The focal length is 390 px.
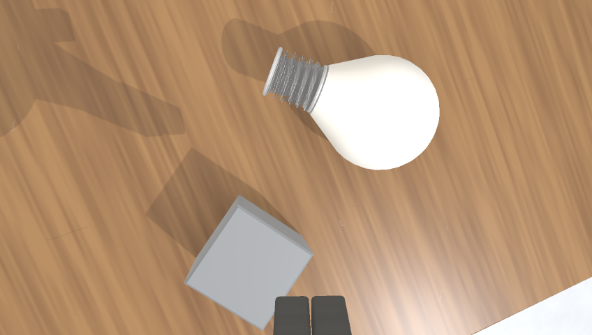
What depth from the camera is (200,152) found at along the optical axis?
219mm

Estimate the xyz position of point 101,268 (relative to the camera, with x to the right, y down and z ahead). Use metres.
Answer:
(-0.107, 0.056, 0.215)

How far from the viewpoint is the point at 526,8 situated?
0.788 feet

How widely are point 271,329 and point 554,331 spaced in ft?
3.76

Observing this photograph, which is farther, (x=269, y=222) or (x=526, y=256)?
(x=526, y=256)

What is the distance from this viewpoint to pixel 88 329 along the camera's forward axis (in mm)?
215

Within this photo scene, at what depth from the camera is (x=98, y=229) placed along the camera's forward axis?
0.700ft

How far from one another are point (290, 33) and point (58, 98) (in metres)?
0.13

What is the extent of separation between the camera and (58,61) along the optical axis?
0.681 ft

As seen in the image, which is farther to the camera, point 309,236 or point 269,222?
point 309,236

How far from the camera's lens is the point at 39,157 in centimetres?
20.8

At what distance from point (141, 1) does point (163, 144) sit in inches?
3.11

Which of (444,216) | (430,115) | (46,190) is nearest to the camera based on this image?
(430,115)

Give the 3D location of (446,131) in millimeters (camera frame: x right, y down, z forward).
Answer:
(92, -22, 237)

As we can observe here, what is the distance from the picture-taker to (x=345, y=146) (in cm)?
18.8

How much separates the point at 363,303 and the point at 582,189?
16.0 centimetres

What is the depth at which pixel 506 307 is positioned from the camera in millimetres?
246
